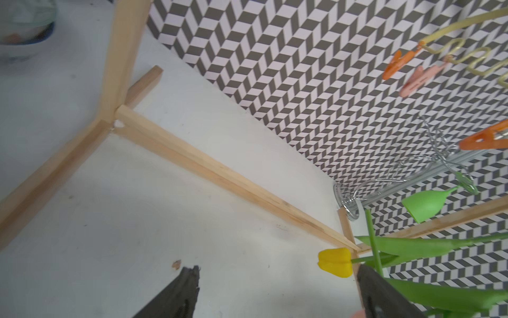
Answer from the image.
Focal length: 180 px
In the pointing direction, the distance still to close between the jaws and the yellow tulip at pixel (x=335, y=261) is 9.8 centimeters.
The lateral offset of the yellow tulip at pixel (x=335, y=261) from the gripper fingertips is 8.8 centimeters right.
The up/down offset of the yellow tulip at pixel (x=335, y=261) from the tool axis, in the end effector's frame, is 11.9 centimeters down.
